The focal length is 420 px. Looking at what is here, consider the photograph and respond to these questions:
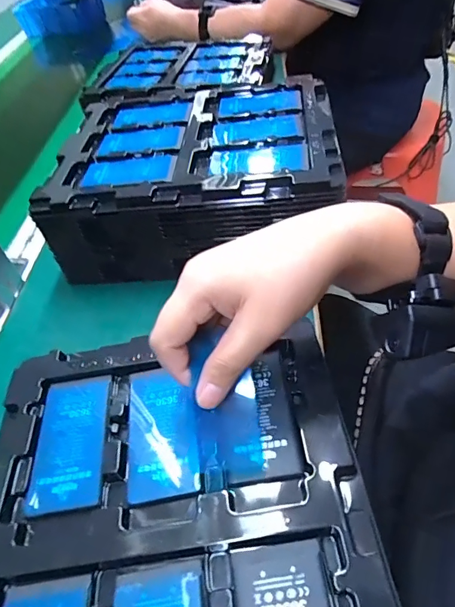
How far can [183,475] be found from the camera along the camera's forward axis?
24.2 centimetres

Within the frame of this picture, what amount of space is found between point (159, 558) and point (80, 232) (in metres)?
0.28

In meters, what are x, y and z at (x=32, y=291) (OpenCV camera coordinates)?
(-0.201, -0.012, 0.440)

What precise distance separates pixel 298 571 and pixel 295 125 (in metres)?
0.37

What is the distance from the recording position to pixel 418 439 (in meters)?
0.39

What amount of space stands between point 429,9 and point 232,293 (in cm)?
94.1

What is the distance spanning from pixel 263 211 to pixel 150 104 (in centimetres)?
23.4

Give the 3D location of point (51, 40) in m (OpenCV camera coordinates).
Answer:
(-0.433, -0.648, 1.059)

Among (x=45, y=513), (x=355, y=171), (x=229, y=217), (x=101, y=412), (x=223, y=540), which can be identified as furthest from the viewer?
(x=355, y=171)

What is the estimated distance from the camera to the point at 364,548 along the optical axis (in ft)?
0.67

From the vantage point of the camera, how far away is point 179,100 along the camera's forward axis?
1.598ft

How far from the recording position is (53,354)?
0.31 meters

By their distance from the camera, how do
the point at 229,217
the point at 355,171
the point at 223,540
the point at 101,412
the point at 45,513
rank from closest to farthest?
the point at 223,540
the point at 45,513
the point at 101,412
the point at 229,217
the point at 355,171

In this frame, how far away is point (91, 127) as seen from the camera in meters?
0.47

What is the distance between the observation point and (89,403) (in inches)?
11.22

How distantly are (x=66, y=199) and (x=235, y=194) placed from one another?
149 millimetres

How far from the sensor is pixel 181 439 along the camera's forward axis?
0.26 m

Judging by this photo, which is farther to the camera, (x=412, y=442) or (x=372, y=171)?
(x=372, y=171)

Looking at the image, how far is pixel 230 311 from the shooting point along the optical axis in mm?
224

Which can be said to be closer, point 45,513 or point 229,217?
point 45,513

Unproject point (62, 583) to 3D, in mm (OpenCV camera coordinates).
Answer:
(-84, 142, 214)

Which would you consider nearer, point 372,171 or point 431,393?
point 431,393

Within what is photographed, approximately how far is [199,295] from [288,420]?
0.328 feet
